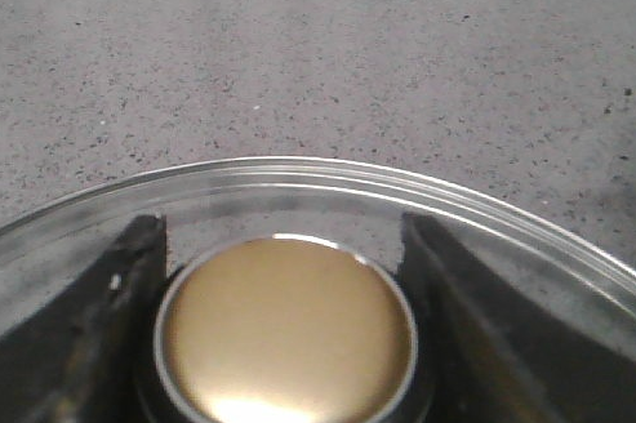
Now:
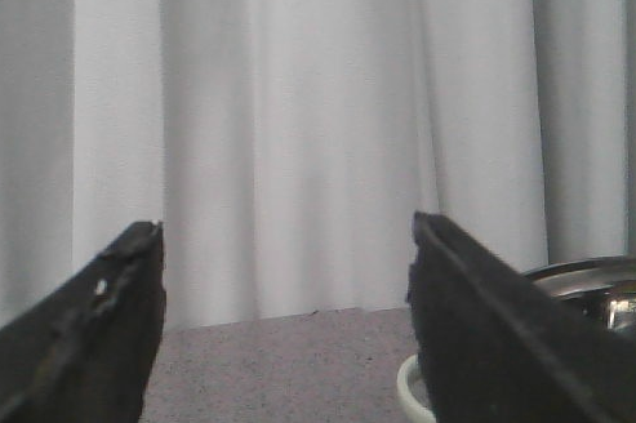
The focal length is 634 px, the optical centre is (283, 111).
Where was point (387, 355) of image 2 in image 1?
[490, 13]
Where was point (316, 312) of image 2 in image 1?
out of view
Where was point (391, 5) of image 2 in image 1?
out of view
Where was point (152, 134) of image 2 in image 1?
out of view
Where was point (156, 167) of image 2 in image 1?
out of view
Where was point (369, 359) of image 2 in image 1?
[466, 17]
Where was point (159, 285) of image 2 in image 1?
on the gripper
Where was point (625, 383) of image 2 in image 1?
on the gripper
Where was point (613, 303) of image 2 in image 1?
out of view
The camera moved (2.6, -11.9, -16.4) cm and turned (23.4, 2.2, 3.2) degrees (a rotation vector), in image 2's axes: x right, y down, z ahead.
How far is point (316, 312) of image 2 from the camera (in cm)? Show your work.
In image 1: out of view, so can't triangulate
Depth: about 67.6 cm
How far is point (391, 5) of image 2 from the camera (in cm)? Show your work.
In image 1: out of view, so can't triangulate
Depth: about 63.8 cm
